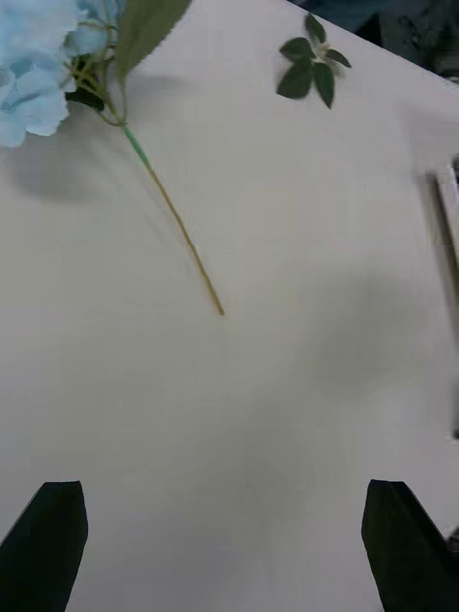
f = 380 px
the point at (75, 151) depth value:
28.8 cm
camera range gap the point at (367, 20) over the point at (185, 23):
158.1 cm
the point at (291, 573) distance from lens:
33.9 cm
